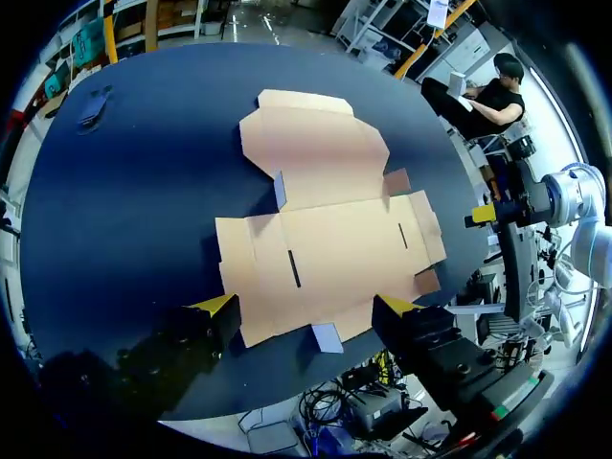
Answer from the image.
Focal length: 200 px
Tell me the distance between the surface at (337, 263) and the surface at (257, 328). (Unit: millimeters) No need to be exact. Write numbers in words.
One hundred twenty-six millimetres.

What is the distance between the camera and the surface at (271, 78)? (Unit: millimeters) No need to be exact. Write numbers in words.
Three hundred three millimetres.

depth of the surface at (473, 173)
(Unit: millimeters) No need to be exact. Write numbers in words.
Two thousand four hundred sixteen millimetres.

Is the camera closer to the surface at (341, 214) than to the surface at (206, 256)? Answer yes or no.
No.

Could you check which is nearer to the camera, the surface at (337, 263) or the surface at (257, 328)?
The surface at (257, 328).

